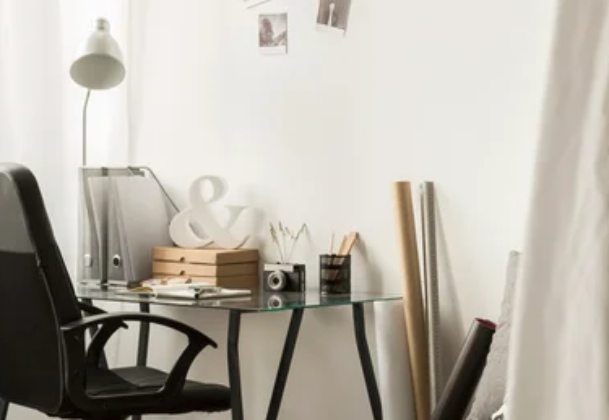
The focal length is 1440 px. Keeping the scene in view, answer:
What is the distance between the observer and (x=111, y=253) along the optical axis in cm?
437

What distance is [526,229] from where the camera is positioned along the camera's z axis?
3.07 ft

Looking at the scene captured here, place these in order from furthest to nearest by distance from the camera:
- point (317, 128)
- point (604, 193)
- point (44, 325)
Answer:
1. point (317, 128)
2. point (44, 325)
3. point (604, 193)

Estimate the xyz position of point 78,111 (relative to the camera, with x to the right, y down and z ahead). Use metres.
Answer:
(-0.71, -0.31, 4.59)

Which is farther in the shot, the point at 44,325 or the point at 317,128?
the point at 317,128

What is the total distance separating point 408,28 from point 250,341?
1103 millimetres

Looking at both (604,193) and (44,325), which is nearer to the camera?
(604,193)

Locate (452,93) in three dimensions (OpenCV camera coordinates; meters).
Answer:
(0.41, -0.32, 3.95)

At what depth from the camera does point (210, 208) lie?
452 cm

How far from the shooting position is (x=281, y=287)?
13.5 feet

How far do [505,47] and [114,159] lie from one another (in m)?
1.42

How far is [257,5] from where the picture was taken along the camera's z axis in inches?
174

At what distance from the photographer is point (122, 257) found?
171 inches

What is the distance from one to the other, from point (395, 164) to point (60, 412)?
3.86 ft

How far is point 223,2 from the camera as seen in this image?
4513 millimetres

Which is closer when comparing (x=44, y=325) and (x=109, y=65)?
(x=44, y=325)

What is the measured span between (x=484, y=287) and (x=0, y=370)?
1307mm

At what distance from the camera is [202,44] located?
4569mm

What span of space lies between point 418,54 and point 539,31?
1.34ft

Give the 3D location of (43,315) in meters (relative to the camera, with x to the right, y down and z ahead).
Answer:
(-0.65, 0.26, 3.60)

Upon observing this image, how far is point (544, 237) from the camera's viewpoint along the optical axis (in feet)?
3.04

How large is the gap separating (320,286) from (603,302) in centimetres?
321

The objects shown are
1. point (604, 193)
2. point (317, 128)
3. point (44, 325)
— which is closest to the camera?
point (604, 193)
